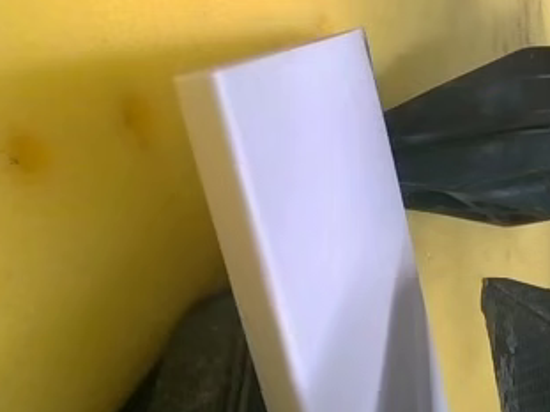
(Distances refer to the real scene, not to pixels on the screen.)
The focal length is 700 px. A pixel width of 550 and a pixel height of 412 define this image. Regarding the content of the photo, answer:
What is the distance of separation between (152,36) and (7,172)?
26mm

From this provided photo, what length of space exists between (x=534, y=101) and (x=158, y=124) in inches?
2.73

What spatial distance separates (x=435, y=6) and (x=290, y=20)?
0.07 m

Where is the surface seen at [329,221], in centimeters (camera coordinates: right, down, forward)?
(0.6, 0.2, 6.9)

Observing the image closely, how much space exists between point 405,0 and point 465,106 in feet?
0.14

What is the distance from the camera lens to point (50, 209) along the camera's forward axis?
6.8 centimetres

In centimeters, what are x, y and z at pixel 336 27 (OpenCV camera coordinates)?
(1.1, -3.0, 11.9)

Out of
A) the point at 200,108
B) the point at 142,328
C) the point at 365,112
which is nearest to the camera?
the point at 200,108

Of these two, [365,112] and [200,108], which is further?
[365,112]

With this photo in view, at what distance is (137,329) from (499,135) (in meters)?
0.07

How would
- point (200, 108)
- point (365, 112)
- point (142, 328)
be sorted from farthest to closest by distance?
point (365, 112) > point (142, 328) > point (200, 108)

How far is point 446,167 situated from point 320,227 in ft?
0.18

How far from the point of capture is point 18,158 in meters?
0.07

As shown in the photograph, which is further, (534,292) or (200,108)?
(534,292)

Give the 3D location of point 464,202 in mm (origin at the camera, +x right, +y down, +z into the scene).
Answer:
(33, -1, 120)

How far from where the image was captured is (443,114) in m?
0.12

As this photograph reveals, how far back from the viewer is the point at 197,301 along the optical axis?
0.08 meters

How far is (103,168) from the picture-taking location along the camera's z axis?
7.4cm

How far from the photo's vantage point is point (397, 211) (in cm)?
9.8

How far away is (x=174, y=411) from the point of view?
6.6 cm

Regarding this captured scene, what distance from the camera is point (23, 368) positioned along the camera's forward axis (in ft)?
0.21

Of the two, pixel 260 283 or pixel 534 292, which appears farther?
pixel 534 292

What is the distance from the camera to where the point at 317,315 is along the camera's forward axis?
61 millimetres
